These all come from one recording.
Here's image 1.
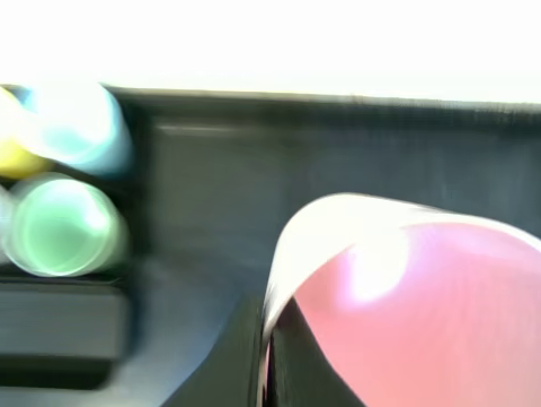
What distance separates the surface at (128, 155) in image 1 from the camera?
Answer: Around 13.7 inches
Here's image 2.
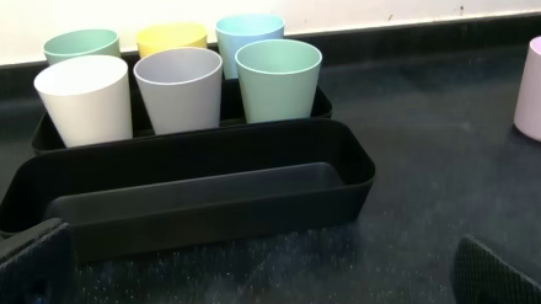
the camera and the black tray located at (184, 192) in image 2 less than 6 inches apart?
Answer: No
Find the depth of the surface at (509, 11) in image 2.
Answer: Around 21.4 inches
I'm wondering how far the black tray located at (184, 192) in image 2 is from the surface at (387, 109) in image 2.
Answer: Around 9.3 inches
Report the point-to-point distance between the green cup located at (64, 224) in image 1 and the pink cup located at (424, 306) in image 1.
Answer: Around 10.6 inches
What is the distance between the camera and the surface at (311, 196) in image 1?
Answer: Around 14.8 inches
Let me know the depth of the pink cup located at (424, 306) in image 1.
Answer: Around 5.9 inches
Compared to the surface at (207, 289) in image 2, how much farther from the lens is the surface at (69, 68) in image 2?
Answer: Around 3.1 inches
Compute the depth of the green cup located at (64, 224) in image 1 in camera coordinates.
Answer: Around 11.3 inches
